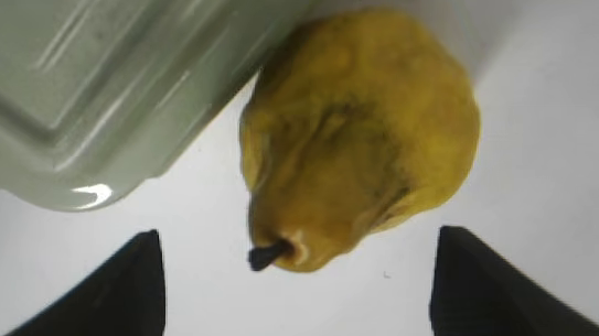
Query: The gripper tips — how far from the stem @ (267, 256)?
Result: 0.8 centimetres
